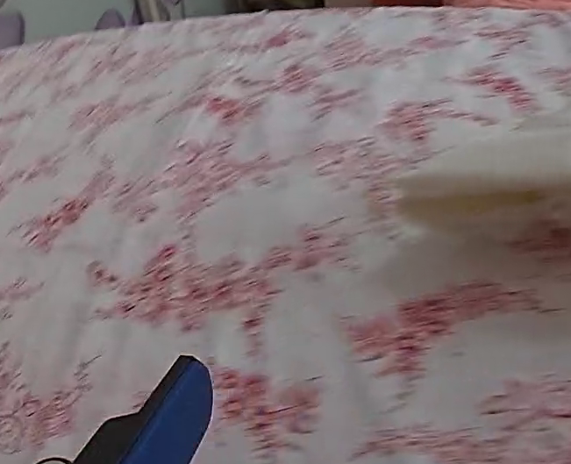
depth at the point at <475, 298> ... 195 millimetres
range to the point at <481, 48> ... 339 millimetres
depth to the point at <421, 232> ... 224 millimetres
the point at <403, 208> distance to camera ... 206 millimetres
deeper of the point at <138, 5> and the point at <560, 182> ... The point at <138, 5>
distance camera to the point at <364, 448> ... 162 millimetres
spatial distance the point at <421, 232> to the point at <364, 448> ... 99 millimetres
